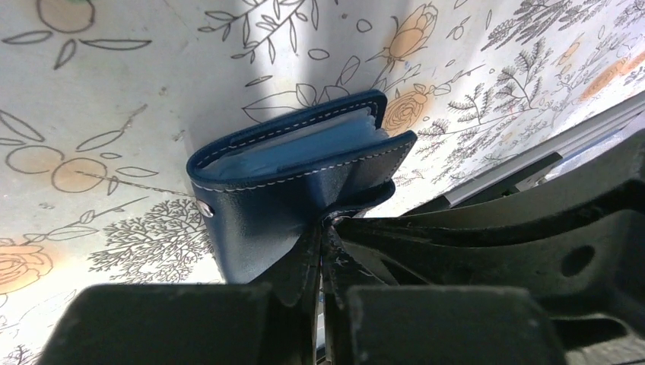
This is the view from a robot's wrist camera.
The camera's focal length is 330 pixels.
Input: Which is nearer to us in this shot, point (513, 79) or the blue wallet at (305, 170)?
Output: blue wallet at (305, 170)
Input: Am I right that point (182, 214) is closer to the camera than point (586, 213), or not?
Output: No
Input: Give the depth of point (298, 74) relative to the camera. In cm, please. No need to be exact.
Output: 9
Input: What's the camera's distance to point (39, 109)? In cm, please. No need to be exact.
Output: 7
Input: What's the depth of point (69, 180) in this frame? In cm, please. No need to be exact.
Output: 8
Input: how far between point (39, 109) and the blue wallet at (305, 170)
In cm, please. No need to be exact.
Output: 6
